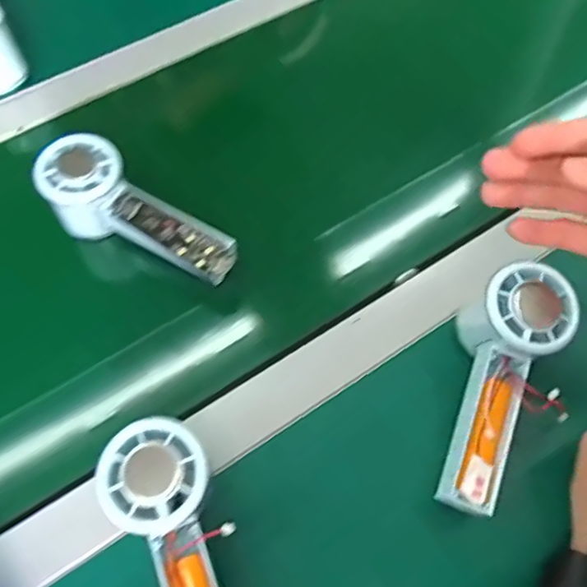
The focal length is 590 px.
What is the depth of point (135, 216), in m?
0.397
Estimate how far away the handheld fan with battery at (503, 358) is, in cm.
35.9
